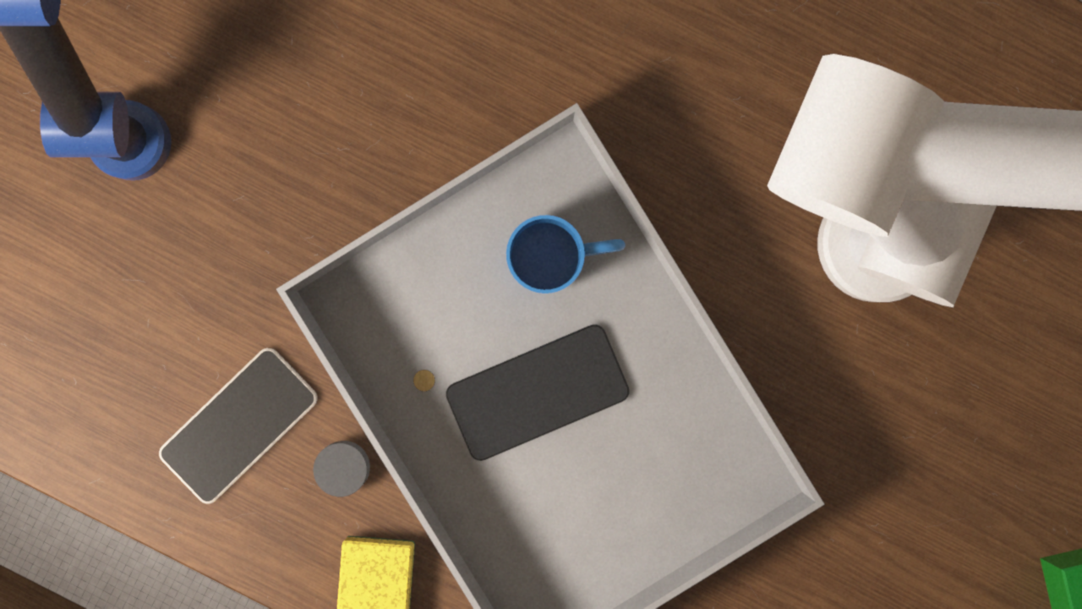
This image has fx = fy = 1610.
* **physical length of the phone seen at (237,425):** 14 centimeters
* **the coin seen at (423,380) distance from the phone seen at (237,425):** 17 centimeters
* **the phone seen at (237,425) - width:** 7 centimeters
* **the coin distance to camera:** 144 centimeters
